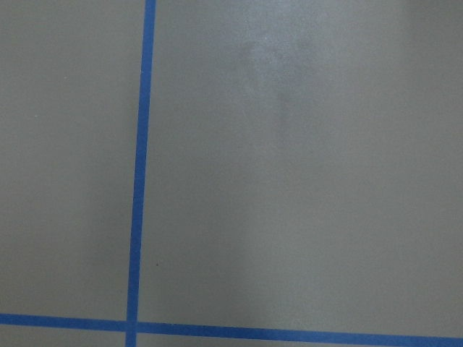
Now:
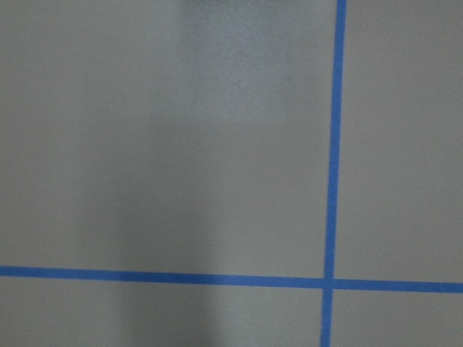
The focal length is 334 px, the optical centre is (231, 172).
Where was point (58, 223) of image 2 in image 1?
[281, 281]
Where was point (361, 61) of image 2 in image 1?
out of view
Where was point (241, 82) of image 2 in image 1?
out of view
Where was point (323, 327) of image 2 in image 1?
out of view
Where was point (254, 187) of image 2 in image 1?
out of view
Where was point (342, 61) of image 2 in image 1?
out of view
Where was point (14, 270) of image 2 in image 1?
[235, 332]
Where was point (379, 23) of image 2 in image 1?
out of view
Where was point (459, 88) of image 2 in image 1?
out of view
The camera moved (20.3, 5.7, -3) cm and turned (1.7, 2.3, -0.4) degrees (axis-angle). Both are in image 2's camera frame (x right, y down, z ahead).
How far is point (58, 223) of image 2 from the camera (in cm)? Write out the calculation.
In image 1: (281, 281)
Lens distortion: small
Corrected for the turn = (281, 281) rotated by (-1.7, -2.3, 0.4) degrees = (267, 292)
Parallax in x = 267 - 58 = 209 px
Pixels from centre = 267 - 231 = 36 px
Depth = (focal length · move right - pixels from centre · move ahead) / parallax = (334 · 20.3 - 36 · (-3)) / 209 = (6780.2 - (-108)) / 209 = 6888.2 / 209 = 33.0 cm
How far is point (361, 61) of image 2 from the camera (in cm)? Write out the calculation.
In image 1: out of view, so can't triangulate
Estimated depth ≈ 33.9 cm
